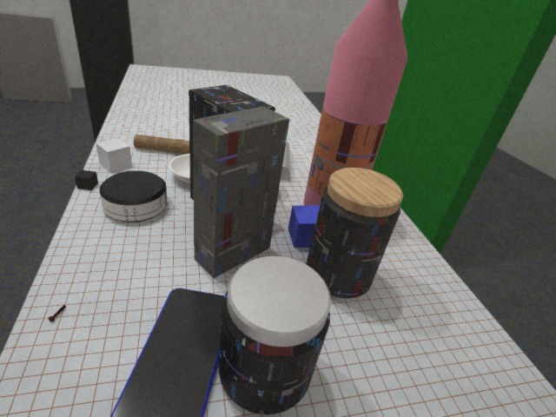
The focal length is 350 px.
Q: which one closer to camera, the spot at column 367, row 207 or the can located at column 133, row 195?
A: The spot at column 367, row 207, by the look of it.
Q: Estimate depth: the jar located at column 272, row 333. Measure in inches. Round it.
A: 9 inches from the camera.
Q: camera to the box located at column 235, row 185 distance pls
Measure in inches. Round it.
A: Roughly 14 inches from the viewpoint.
